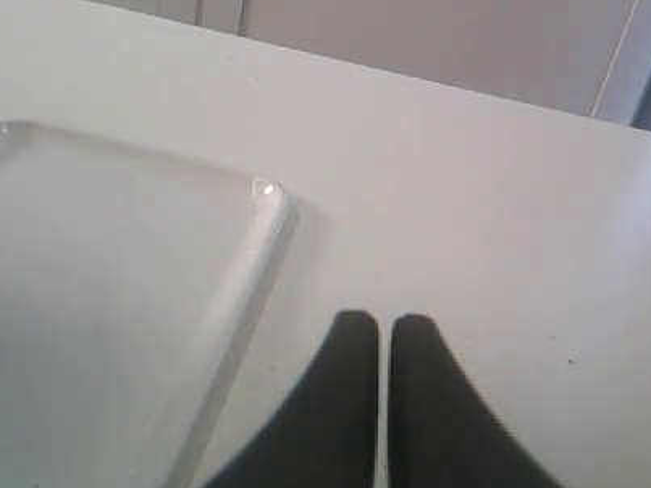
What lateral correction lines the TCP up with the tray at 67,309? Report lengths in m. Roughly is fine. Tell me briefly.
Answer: The lateral offset of the tray at 67,309 from the gripper fingertips is 0.15m left.
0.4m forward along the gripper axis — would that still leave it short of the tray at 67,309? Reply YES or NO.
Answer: NO
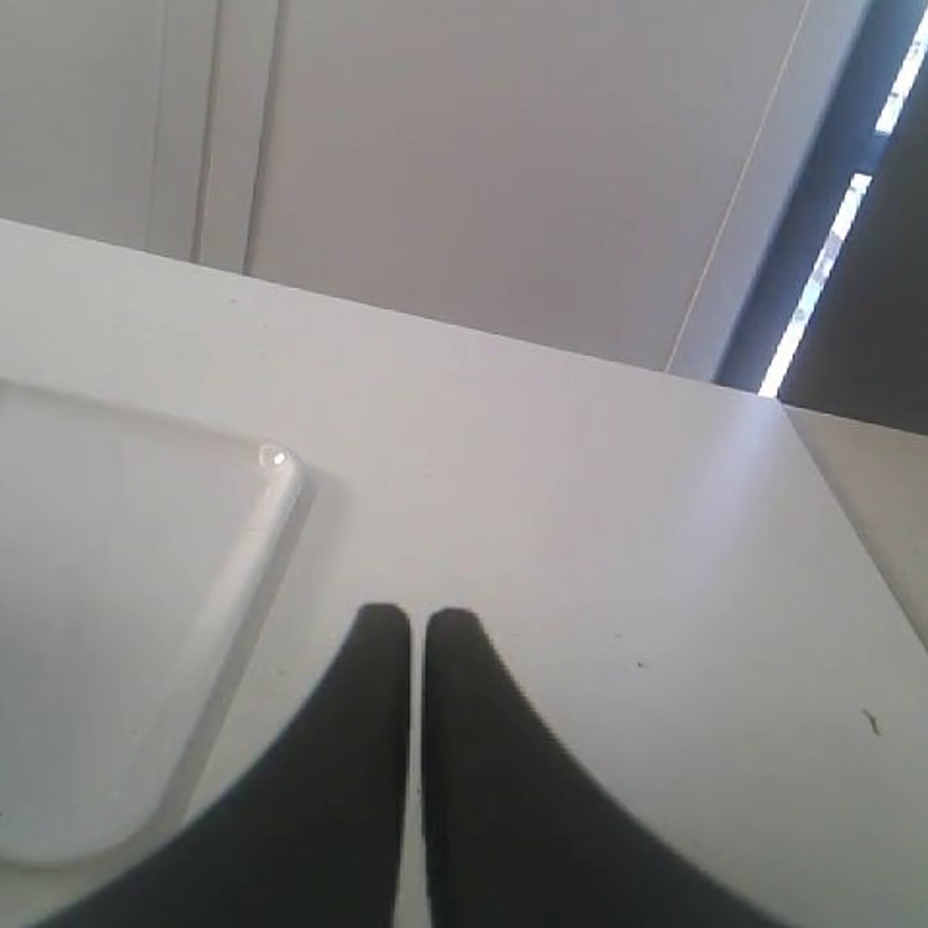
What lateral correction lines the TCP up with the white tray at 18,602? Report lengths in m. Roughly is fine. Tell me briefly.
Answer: The lateral offset of the white tray at 18,602 from the gripper fingertips is 0.16m left.
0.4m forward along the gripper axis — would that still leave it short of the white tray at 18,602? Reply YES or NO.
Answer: NO
